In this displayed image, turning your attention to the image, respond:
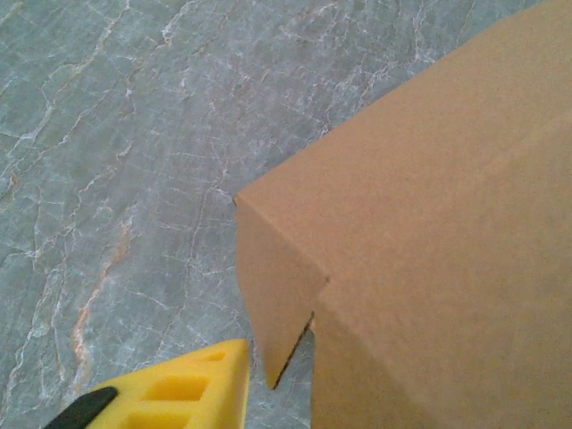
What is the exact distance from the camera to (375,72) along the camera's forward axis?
0.810 ft

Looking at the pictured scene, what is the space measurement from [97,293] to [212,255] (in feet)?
0.24

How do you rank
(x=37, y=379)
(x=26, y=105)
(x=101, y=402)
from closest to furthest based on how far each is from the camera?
(x=101, y=402) < (x=37, y=379) < (x=26, y=105)

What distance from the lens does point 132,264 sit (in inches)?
8.71

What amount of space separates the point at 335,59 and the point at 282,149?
7.8cm

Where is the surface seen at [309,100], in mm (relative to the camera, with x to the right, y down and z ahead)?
(19, -79, 243)

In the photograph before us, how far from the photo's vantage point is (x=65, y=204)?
228mm

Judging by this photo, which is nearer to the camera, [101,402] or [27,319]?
[101,402]

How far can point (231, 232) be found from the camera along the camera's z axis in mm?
226

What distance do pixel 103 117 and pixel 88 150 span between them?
2.5cm

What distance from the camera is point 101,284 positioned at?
0.22 m

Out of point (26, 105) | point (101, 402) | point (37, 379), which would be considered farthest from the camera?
point (26, 105)

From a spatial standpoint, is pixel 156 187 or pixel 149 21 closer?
pixel 156 187

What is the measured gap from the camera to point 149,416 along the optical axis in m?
0.07

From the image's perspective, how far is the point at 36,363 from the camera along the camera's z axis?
21.0 centimetres

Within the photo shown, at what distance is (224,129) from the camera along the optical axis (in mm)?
239

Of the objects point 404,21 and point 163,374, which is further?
point 404,21

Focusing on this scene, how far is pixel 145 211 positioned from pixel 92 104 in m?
0.09

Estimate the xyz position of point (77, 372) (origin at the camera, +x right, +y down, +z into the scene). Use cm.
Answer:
(-12.3, 9.4, 20.9)

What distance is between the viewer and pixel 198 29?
0.25m

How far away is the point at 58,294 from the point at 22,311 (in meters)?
0.02

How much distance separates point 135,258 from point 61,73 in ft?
0.47

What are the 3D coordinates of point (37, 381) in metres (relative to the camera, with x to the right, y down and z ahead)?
(-0.145, 0.099, 0.208)
